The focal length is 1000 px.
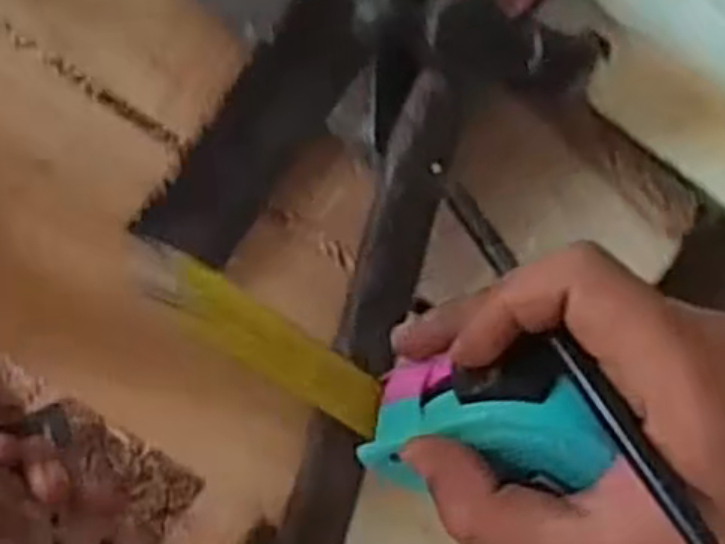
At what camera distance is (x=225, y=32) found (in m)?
0.437

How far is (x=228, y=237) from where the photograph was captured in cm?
44.9

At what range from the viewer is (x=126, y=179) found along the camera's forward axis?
436 mm

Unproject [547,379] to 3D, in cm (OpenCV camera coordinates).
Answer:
(5.3, 3.1, 30.4)

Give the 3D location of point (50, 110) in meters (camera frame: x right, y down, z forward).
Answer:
(-0.137, -0.071, 0.426)

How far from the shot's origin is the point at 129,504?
0.405 meters

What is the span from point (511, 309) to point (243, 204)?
0.186 meters

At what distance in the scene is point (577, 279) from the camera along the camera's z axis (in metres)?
0.287

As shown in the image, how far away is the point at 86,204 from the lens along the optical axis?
43.4 cm

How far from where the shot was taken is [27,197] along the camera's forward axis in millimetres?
427

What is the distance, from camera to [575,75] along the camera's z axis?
44.3 centimetres

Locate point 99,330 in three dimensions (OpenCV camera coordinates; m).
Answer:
(-0.119, 0.026, 0.448)

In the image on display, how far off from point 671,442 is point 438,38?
8.14 inches

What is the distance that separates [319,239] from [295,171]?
3.3 centimetres

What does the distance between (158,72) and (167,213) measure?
0.206ft

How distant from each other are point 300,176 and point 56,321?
12.8 cm

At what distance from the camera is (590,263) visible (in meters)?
0.288

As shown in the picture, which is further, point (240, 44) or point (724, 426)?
point (240, 44)

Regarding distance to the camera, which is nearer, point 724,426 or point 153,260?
point 724,426

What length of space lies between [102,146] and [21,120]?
0.037 meters
